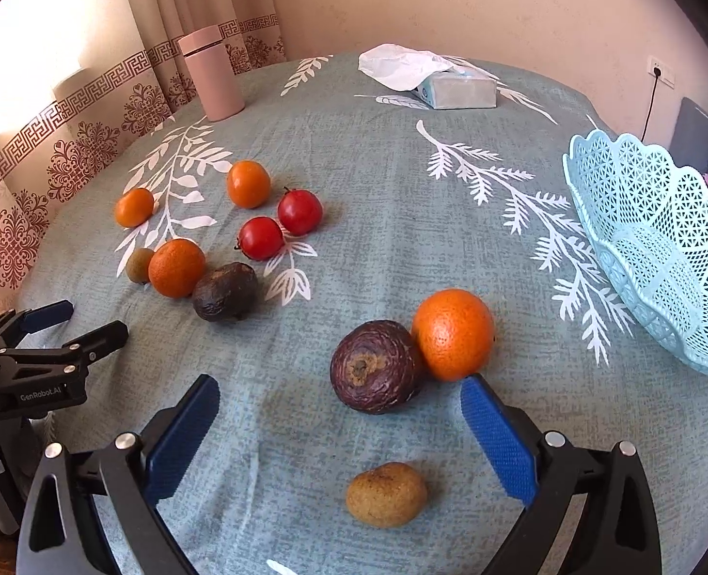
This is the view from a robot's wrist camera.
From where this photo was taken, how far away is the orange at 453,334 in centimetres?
10.7
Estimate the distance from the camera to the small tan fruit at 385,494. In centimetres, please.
8.1
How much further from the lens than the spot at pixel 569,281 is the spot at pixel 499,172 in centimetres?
6.8
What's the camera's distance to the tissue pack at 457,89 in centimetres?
27.9
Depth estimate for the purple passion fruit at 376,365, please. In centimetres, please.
11.4
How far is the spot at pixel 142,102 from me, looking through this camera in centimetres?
41.7
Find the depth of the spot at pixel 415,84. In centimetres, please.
27.1
